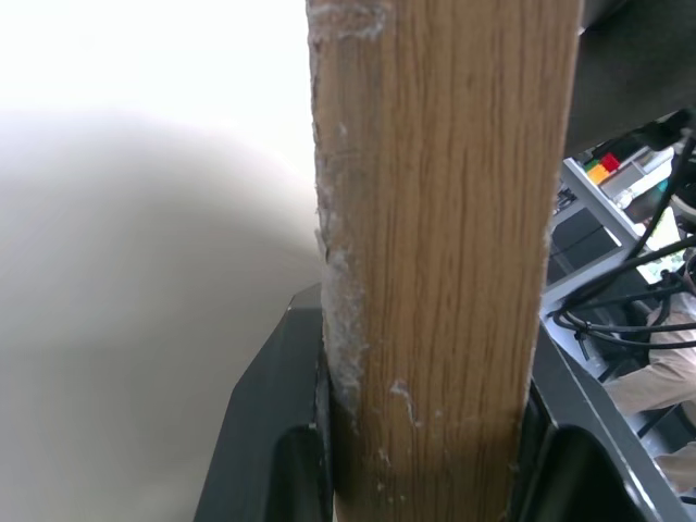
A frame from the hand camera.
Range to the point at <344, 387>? 6.2 centimetres
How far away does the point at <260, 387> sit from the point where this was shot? 6.2 centimetres
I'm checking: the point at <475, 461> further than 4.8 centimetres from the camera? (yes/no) yes
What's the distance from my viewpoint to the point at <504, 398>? 6.1 centimetres
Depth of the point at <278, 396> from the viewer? 6.0 centimetres
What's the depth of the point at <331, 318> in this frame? 6.1 centimetres
